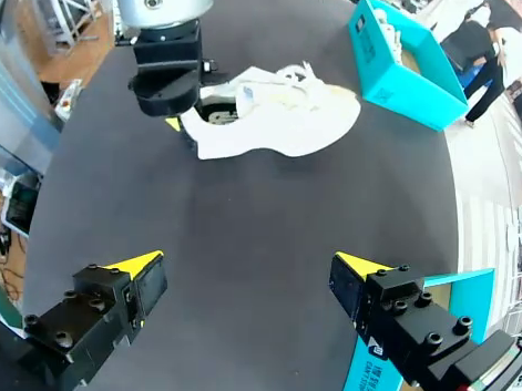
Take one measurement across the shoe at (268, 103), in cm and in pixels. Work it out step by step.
Real size ~ 12.6 cm
Endpoints: (265, 69), (274, 151)
Size in the image = sqrt((274 - 265)**2 + (151 - 69)**2) = 82 px
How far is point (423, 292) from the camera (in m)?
0.057
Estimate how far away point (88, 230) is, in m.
0.319
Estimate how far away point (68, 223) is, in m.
0.316
